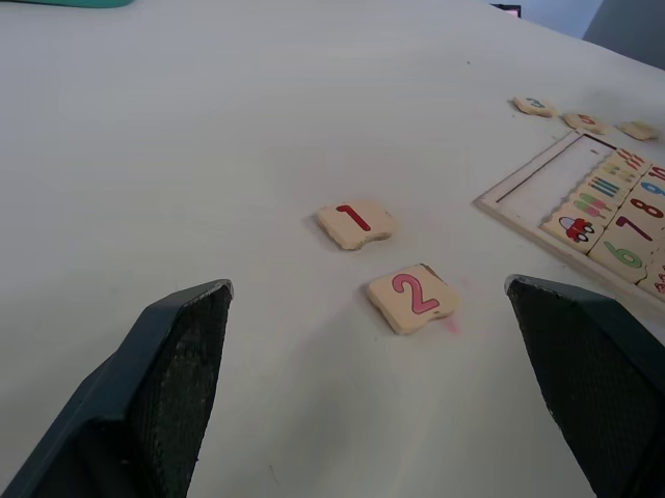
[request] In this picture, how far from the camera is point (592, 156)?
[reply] 32cm
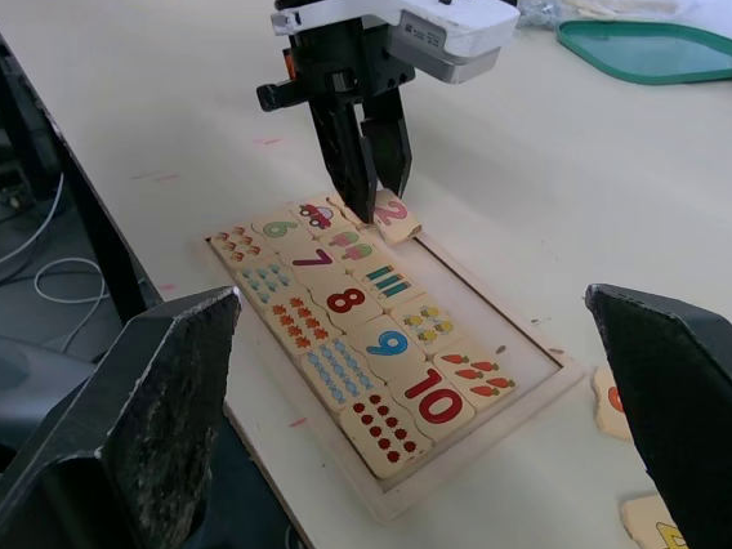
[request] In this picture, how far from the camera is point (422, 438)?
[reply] 21cm
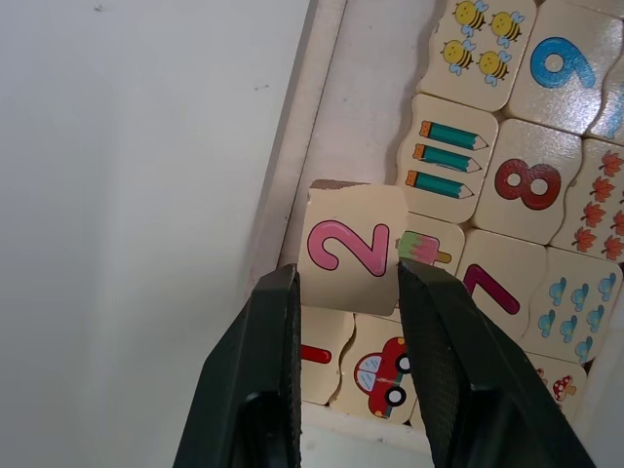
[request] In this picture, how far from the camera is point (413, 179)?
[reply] 12cm
